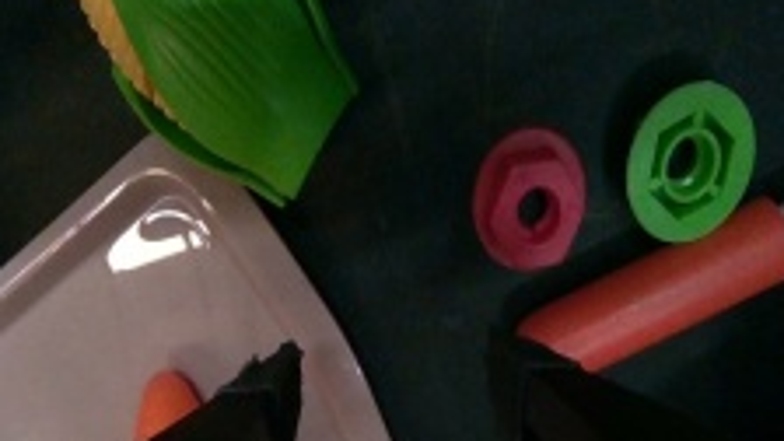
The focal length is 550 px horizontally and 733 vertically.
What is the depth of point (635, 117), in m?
0.16
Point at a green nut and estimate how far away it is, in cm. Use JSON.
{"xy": [691, 159], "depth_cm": 15.8}
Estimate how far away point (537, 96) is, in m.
0.17
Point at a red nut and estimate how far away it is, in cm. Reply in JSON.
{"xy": [530, 187], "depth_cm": 15.9}
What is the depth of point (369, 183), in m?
0.17
